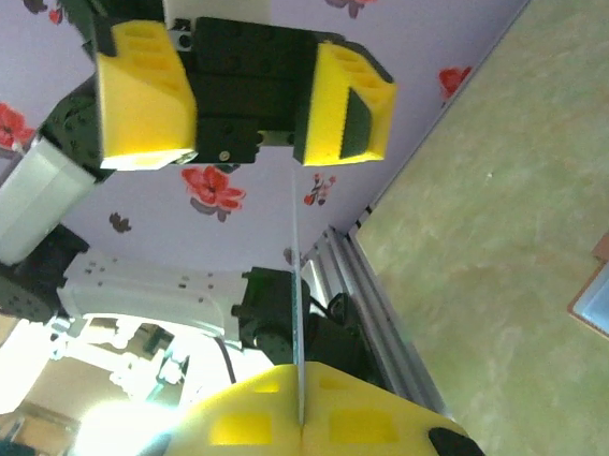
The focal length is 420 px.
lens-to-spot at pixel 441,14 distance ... 653 millimetres.
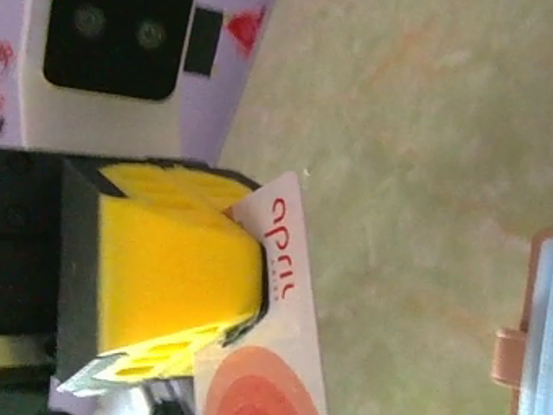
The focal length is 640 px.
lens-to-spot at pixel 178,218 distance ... 133 millimetres.
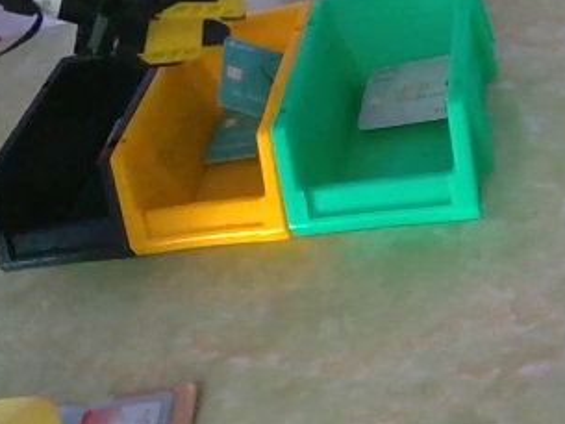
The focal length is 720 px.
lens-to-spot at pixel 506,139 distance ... 460 millimetres.
